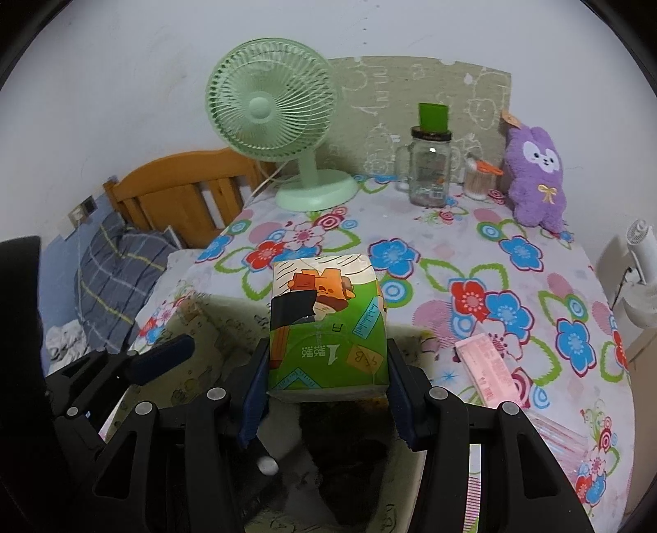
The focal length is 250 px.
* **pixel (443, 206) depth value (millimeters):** 410
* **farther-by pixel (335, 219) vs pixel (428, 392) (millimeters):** 348
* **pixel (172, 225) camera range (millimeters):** 847
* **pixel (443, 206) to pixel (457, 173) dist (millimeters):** 139
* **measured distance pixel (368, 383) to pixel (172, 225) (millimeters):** 1011
